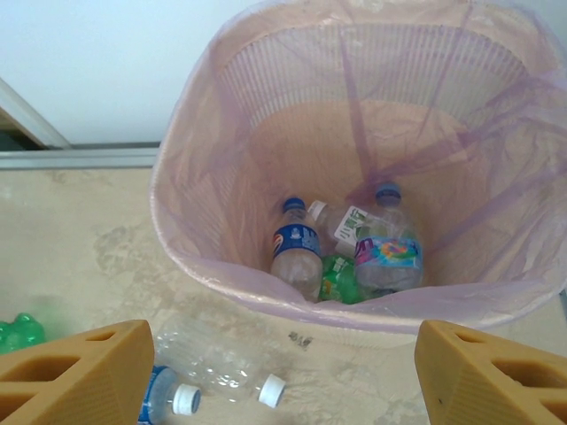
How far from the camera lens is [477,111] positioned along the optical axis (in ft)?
0.945

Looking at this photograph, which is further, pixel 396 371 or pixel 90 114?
pixel 90 114

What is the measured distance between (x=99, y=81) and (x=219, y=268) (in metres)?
0.544

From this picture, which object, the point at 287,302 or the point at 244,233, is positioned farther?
the point at 244,233

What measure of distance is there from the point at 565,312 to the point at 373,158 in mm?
301

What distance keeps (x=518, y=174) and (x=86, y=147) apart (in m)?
0.791

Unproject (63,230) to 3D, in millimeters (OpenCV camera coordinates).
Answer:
(-366, 34, 582)

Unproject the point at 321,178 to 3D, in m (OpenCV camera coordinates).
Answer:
(0.051, -0.041, 0.447)

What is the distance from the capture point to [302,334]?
1.476ft

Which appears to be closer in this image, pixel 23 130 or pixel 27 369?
pixel 27 369

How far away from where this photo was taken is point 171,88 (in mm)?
585

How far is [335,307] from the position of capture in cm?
17.6

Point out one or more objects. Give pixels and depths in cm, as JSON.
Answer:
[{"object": "white cap", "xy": [272, 391], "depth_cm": 38.3}]

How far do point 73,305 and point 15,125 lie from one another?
1.435 ft

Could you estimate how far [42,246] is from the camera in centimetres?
57.3

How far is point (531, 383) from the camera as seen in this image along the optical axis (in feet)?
0.234

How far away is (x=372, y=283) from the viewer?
1.196ft

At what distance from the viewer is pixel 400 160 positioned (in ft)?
1.266
